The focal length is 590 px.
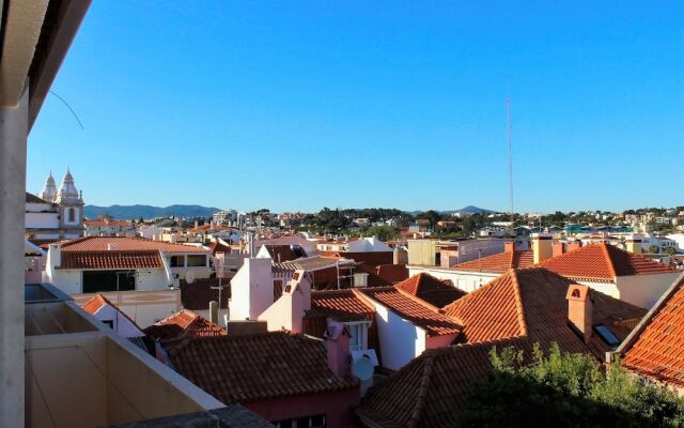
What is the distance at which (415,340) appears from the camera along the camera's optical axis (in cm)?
1391

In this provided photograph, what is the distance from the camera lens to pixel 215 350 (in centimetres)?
1091

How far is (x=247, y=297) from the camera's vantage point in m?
15.0

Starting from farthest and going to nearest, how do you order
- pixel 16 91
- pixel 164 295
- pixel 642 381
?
pixel 164 295 → pixel 642 381 → pixel 16 91

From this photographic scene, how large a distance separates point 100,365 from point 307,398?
557cm

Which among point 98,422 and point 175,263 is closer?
point 98,422

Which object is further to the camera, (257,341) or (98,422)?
(257,341)

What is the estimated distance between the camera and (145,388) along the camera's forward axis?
165 inches

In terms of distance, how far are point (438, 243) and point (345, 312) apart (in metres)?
21.1

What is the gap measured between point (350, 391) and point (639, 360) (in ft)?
16.2

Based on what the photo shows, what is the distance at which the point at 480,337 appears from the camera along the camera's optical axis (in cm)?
1447

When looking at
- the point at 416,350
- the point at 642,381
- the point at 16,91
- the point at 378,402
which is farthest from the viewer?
the point at 416,350

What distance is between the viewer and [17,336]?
10.9ft

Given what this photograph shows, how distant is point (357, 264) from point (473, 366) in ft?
55.4

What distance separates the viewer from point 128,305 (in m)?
24.0

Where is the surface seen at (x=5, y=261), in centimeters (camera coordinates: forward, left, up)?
(322, 183, -26)

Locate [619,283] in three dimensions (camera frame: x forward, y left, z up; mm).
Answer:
(20344, -9518, -2366)

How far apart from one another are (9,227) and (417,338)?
11572 millimetres

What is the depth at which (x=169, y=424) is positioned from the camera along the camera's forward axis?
2467 millimetres

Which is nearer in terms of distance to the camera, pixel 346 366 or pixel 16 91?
pixel 16 91

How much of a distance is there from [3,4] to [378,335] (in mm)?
13452

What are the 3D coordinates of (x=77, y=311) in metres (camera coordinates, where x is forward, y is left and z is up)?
(6.94, 3.10, -1.14)

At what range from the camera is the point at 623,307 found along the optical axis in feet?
57.9
